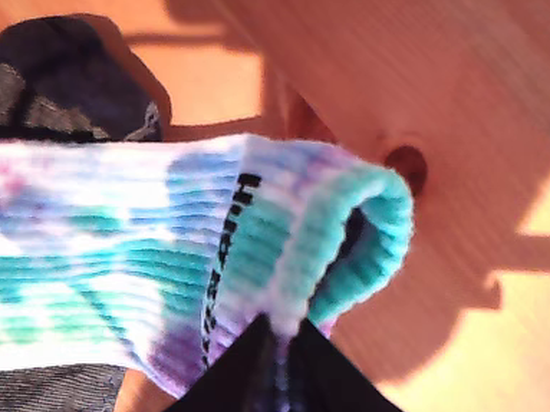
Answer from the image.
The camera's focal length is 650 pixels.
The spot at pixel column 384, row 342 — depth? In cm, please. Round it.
21
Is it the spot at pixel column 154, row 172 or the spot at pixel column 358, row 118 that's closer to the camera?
spot at pixel column 154, row 172
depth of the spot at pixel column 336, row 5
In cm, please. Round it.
20
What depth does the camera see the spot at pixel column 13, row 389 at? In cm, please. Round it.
21
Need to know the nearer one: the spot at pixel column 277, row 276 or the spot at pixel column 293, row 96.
spot at pixel column 277, row 276
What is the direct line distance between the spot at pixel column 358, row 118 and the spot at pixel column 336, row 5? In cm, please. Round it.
4
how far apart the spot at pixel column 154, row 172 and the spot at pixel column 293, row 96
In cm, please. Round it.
5
